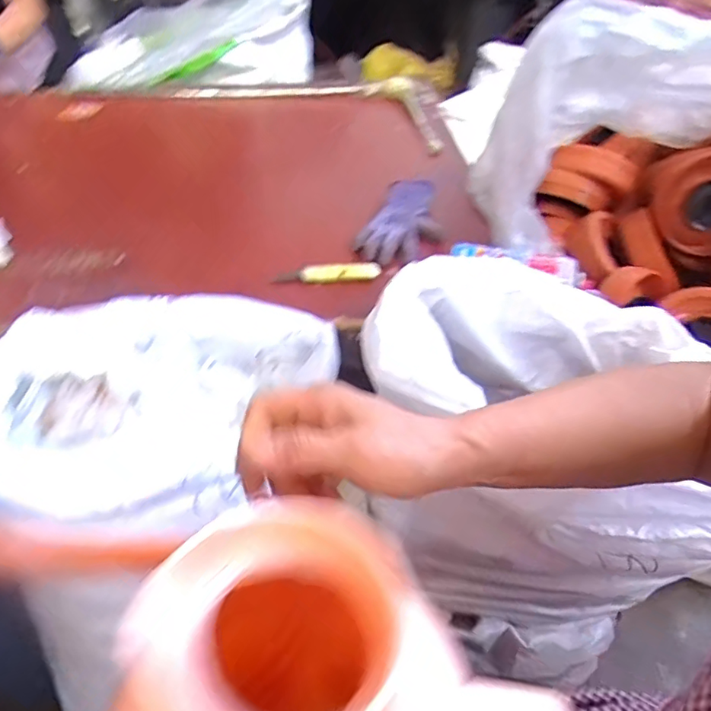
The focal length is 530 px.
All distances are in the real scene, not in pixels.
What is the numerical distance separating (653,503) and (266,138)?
47.92 inches

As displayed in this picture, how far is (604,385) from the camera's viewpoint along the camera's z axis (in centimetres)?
33.4

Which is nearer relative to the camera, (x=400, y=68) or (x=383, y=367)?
(x=383, y=367)

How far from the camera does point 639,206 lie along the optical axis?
2.608 ft

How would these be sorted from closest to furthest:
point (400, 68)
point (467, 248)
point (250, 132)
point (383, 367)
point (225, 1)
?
point (383, 367), point (467, 248), point (225, 1), point (250, 132), point (400, 68)

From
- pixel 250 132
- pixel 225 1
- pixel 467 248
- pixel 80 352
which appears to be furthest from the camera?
pixel 250 132

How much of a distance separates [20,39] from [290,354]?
0.921 m

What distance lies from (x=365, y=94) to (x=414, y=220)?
1.484ft

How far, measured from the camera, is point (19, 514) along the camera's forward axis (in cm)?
44.6

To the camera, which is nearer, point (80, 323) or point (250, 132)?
point (80, 323)

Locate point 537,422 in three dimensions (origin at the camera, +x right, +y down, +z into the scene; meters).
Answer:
(0.109, 0.040, 0.315)

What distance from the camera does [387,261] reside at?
73.7 cm

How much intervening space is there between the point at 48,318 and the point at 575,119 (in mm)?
787

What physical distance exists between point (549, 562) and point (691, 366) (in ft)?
0.956

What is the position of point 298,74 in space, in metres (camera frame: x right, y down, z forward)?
(-0.141, -0.692, 1.292)

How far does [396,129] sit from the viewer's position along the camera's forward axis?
1062 millimetres

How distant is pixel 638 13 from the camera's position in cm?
58.9

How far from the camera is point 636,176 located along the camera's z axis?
2.512 ft

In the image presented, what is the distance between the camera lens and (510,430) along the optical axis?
309 mm

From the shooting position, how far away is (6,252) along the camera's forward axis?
27.00 inches

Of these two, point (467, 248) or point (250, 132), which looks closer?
point (467, 248)

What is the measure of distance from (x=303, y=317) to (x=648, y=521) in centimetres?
41.3

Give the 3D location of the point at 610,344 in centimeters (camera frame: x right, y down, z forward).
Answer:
(29.8, -1.3, 61.2)
